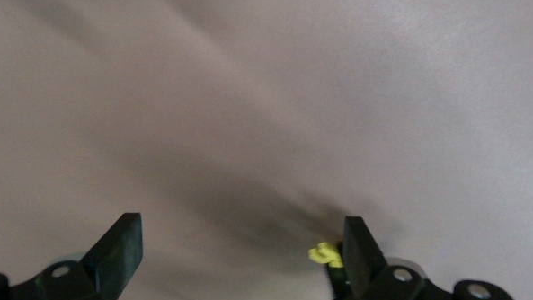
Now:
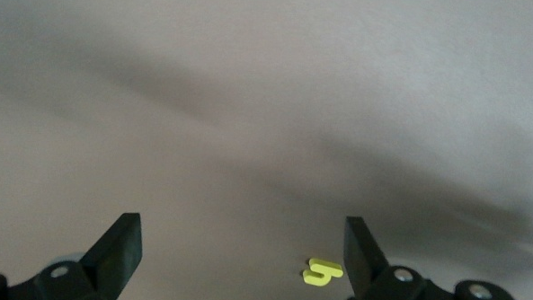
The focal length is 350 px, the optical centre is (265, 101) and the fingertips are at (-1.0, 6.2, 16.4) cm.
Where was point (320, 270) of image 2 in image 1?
[321, 251]
